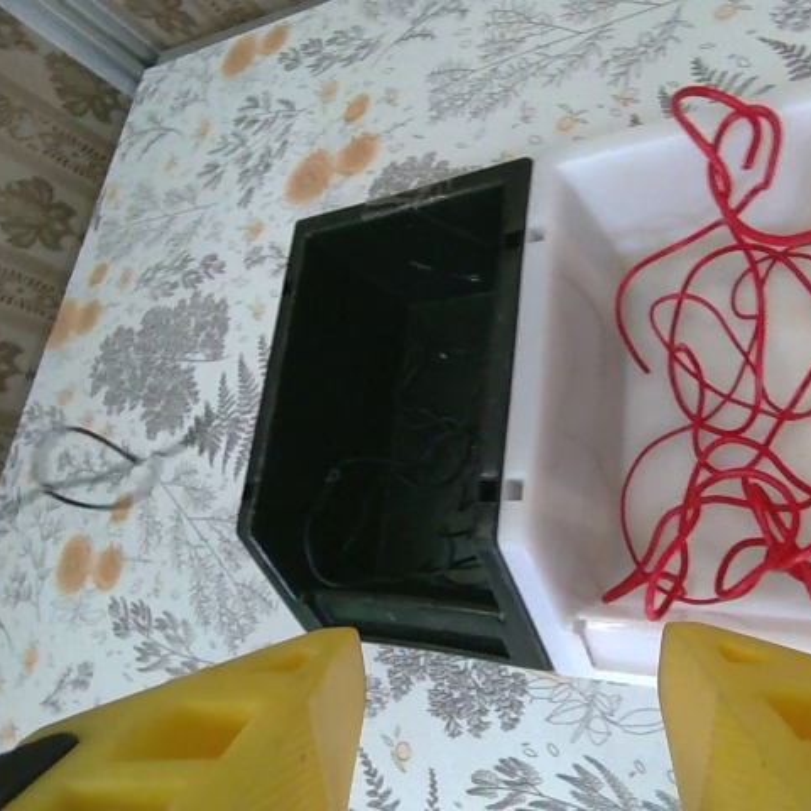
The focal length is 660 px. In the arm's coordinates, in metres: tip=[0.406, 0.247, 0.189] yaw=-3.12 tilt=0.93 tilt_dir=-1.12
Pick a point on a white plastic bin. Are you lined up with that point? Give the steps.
White plastic bin: at (587, 222)
Where the gripper would land if lowered straight down: (745, 659)
Error right in the image ≈ -0.024 m
Error up in the image ≈ 0.155 m
Image right, in the arm's axes = (cos(yaw), sin(yaw)) = (cos(-3.12), sin(-3.12)) = (-1.000, -0.022)
Image up, in the arm's axes = (-sin(yaw), cos(yaw)) = (0.022, -1.000)
Move = error right × image right + error up × image up = -0.024 × (-1.000, -0.022) + 0.155 × (0.022, -1.000) = (0.027, -0.154) m
Goal = tip + move = (0.406, 0.247) + (0.027, -0.154) = (0.433, 0.093) m
Length of the move = √(0.027² + (-0.154)²) = 0.156 m
Lined up (within 0.02 m)? 0.156 ≥ 0.02, so no
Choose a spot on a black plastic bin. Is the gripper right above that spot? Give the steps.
Black plastic bin: at (389, 288)
Where the gripper would land if lowered straight down: (745, 659)
Error right in the image ≈ -0.139 m
Error up in the image ≈ 0.177 m
Image right, in the arm's axes = (cos(yaw), sin(yaw)) = (cos(-3.12), sin(-3.12)) = (-1.000, -0.022)
Image up, in the arm's axes = (-sin(yaw), cos(yaw)) = (0.022, -1.000)
Move = error right × image right + error up × image up = -0.139 × (-1.000, -0.022) + 0.177 × (0.022, -1.000) = (0.143, -0.174) m
Goal = tip + move = (0.406, 0.247) + (0.143, -0.174) = (0.549, 0.073) m
Length of the move = √(0.143² + (-0.174)²) = 0.225 m
Lined up (within 0.02 m)? 0.225 ≥ 0.02, so no
